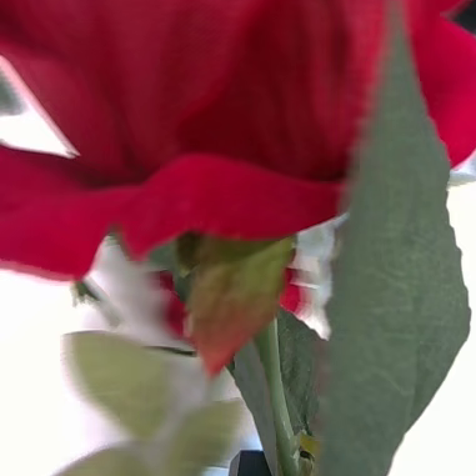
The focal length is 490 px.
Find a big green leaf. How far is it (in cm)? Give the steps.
Position in the image: (136, 386)
Edges: (76, 333), (167, 411)
Apparent size = sqrt((167 - 76)**2 + (411 - 333)**2) = 120 px
Physical size ~ 6.2 cm
Depth = focal length * physical size / apparent size = 490 * 6.2 / 120 = 25.3 cm
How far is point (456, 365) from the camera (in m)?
0.389
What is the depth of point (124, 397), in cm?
25.0
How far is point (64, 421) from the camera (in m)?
0.245
